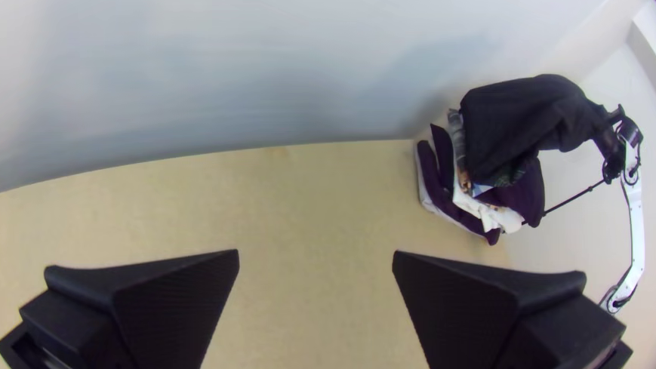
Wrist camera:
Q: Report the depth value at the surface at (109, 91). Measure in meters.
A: Close to 0.278 meters.
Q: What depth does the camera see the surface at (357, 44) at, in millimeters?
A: Roughly 426 millimeters from the viewpoint.
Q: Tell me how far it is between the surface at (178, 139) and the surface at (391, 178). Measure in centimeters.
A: That's roughly 44.3 centimeters.
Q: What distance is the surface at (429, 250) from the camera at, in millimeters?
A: Looks like 478 millimeters.
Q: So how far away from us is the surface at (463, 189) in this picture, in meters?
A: The surface at (463, 189) sits about 0.443 meters away.
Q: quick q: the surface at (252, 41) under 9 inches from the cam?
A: no
